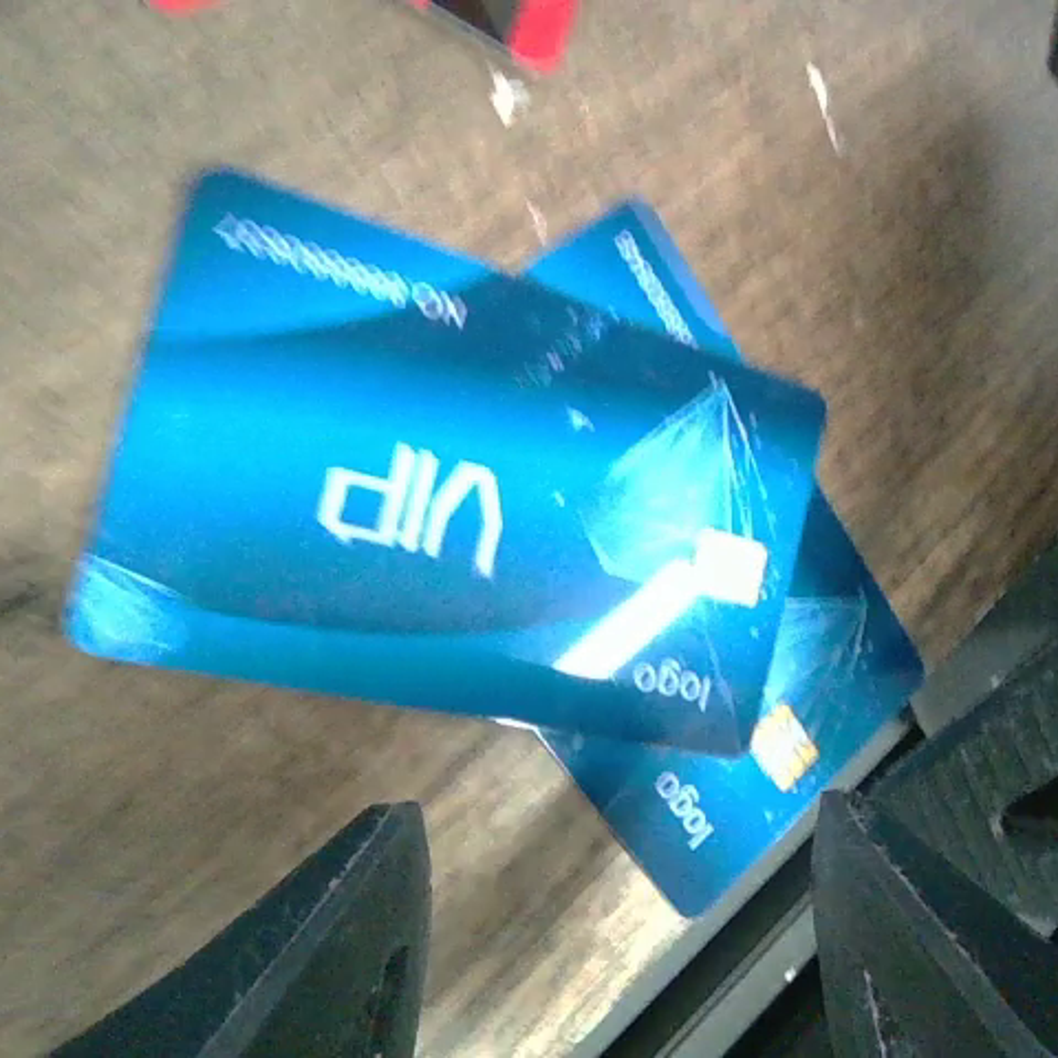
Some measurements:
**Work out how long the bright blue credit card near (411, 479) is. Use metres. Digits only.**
0.086

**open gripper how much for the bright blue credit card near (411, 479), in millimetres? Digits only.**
54

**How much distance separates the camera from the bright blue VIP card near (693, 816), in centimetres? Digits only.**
12.0

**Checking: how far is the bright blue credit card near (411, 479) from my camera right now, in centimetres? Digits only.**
10.2

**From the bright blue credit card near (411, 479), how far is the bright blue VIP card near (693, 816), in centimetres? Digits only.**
6.0

